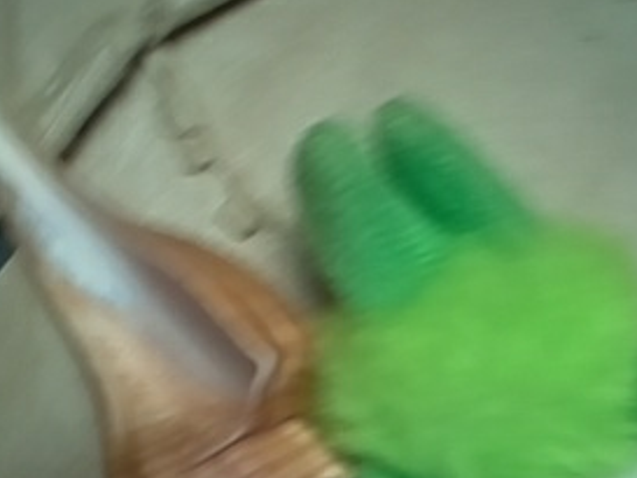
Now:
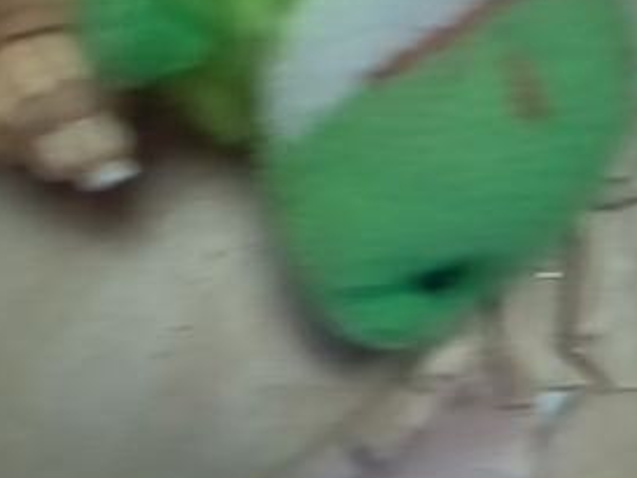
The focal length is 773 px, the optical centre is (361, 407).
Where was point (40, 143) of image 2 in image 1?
out of view
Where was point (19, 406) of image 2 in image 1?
out of view
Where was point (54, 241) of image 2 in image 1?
out of view
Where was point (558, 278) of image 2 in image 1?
out of view
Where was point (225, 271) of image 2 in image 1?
out of view
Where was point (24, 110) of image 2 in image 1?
out of view
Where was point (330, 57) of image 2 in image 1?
out of view
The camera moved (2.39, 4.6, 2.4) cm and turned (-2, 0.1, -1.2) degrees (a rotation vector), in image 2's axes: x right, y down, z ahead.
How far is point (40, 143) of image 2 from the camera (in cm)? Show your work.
Match in image 1: out of view, so can't triangulate
Estimated depth ≈ 7.2 cm
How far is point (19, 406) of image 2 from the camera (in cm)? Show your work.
Match in image 1: out of view, so can't triangulate
Estimated depth ≈ 8.7 cm
